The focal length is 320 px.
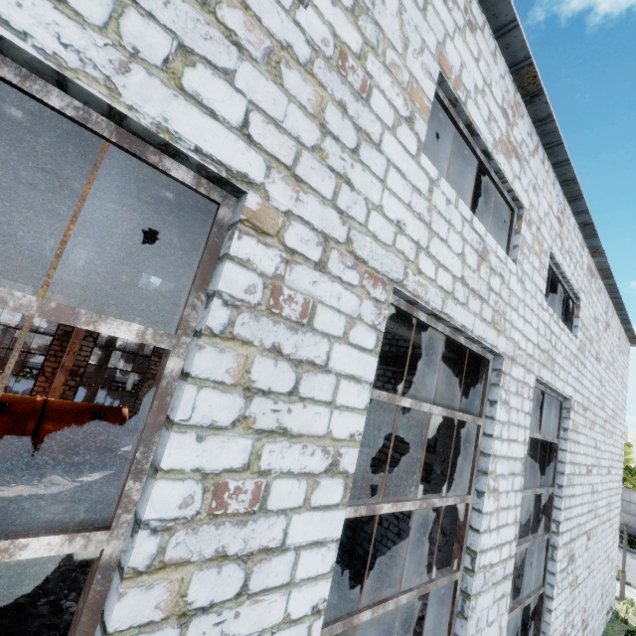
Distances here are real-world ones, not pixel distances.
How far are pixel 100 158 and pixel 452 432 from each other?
19.7 feet

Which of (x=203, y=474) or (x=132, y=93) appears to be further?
(x=203, y=474)

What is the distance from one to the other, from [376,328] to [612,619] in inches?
709

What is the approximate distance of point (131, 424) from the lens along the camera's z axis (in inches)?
698

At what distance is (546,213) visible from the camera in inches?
239

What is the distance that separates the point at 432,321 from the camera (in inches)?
147

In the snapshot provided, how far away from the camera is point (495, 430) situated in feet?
15.2

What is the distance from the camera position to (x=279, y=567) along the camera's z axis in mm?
2209

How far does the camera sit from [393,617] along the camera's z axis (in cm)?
840

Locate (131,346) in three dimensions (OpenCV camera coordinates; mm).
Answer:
(-20380, 3098, 34781)

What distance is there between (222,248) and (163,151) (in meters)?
0.61

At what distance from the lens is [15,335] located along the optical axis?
1128 inches

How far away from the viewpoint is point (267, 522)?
214 centimetres

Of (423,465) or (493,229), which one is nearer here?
(493,229)

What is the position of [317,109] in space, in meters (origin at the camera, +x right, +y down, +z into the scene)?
(0.00, -1.55, 2.37)

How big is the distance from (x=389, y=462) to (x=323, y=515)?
9.95 metres

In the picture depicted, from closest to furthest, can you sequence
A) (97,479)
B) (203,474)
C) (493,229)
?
(203,474)
(493,229)
(97,479)

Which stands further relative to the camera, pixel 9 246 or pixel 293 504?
pixel 9 246

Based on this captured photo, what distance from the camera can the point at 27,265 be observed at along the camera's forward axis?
14.1m

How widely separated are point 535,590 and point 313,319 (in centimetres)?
838

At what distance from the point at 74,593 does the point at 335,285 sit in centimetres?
905

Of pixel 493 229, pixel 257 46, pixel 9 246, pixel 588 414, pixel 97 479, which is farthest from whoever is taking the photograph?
pixel 9 246

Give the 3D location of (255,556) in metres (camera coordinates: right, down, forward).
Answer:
(-0.41, 1.57, 2.08)
